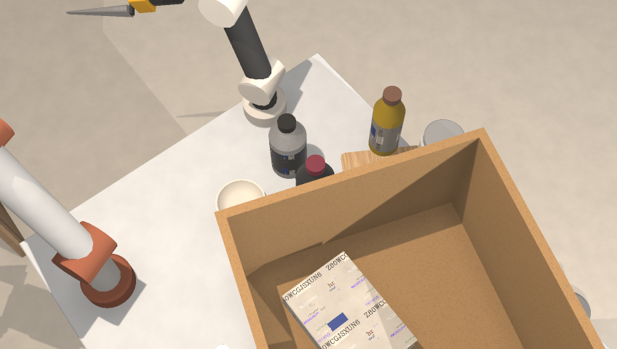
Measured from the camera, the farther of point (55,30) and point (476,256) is point (55,30).
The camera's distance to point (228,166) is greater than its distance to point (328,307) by 6 inches.
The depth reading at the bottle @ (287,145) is 43 inches.
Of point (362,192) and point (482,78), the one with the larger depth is point (482,78).
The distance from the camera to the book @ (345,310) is 41 inches.
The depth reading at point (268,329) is 41 inches.
